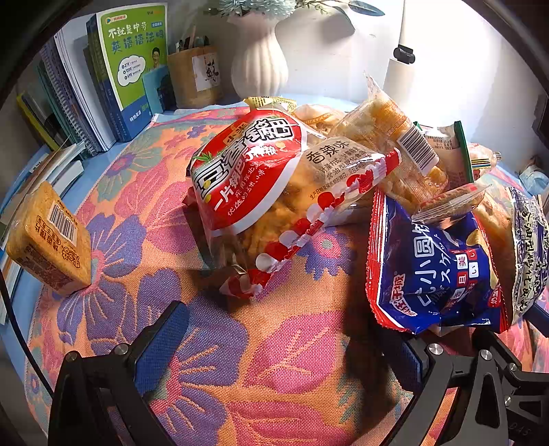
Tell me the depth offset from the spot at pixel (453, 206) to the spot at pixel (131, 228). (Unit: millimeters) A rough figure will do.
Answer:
Roughly 50 mm
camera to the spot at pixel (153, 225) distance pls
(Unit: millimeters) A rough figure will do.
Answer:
Roughly 137 mm
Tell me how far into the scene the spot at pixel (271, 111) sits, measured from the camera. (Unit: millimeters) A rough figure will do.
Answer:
Roughly 103 mm
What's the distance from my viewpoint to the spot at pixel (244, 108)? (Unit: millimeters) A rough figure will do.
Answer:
Roughly 242 mm
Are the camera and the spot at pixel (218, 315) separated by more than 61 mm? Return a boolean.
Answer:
True
